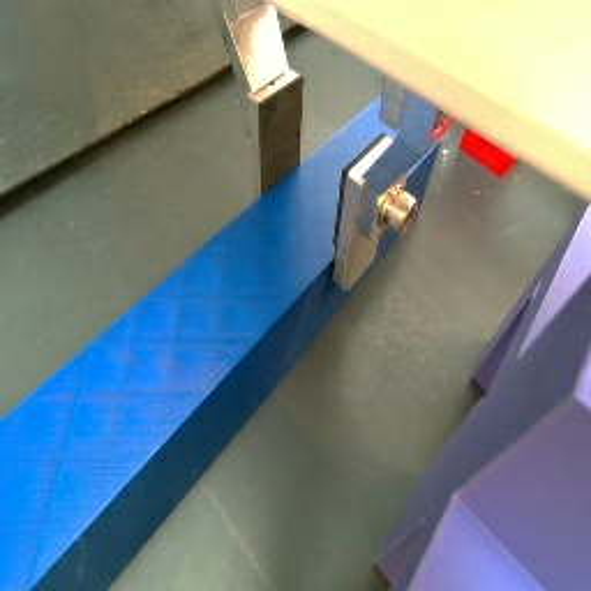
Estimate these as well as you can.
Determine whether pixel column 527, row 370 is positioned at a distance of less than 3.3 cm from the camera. no
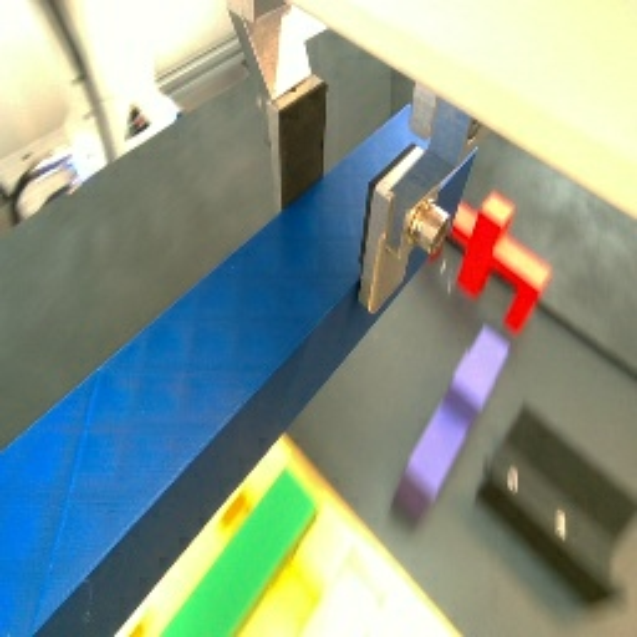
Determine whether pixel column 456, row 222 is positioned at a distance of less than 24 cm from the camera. no
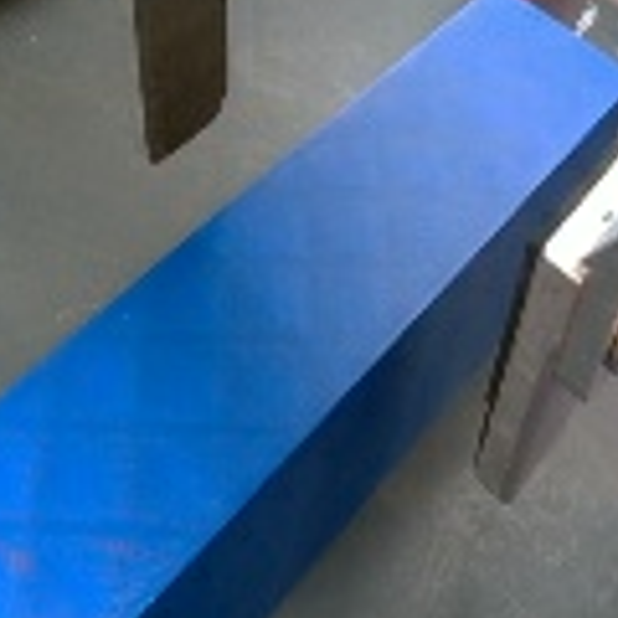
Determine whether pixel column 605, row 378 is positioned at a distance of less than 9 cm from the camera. no
